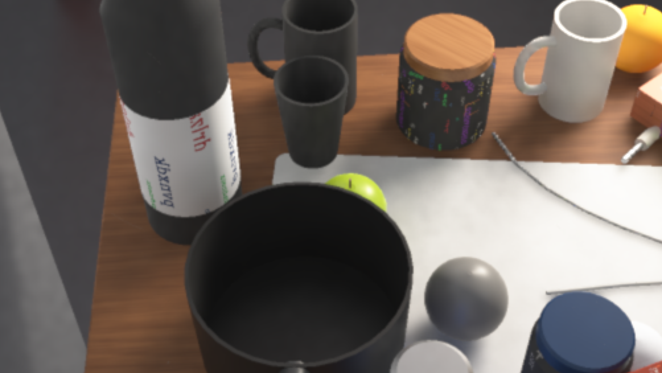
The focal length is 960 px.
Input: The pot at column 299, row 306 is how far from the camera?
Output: around 796 mm
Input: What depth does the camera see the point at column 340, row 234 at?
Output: around 799 mm
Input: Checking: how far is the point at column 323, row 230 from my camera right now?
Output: around 803 mm
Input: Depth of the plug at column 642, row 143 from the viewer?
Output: around 910 mm
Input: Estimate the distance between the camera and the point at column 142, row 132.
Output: around 749 mm
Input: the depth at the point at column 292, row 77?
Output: around 880 mm
